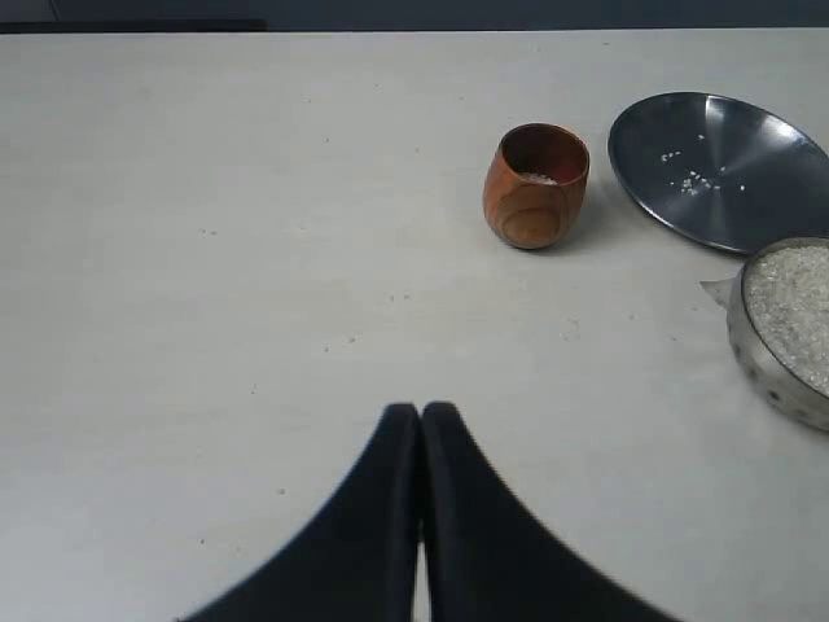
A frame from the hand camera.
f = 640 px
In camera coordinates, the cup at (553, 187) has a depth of 17 inches.
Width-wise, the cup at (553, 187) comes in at 3 inches.
